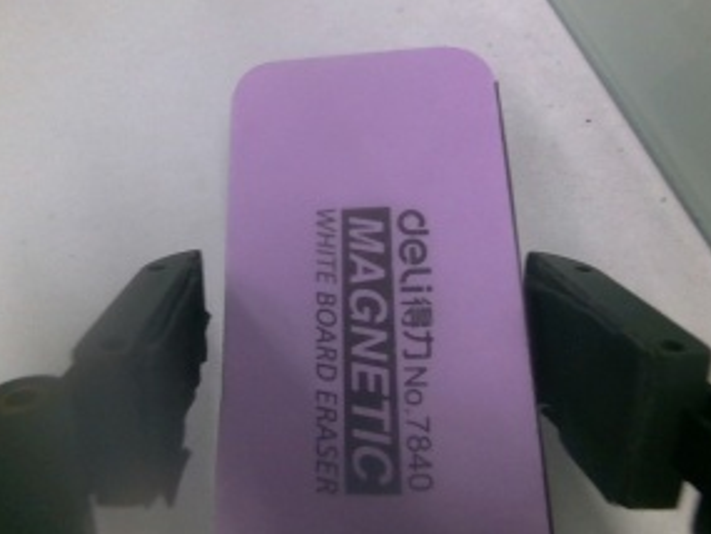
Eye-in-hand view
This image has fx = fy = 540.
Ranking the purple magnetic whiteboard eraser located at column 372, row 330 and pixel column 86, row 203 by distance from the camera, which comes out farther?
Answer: pixel column 86, row 203
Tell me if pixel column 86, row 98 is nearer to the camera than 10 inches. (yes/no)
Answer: yes
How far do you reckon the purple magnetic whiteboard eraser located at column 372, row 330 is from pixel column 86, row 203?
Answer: 3.3 inches
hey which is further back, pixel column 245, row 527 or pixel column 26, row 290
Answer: pixel column 26, row 290
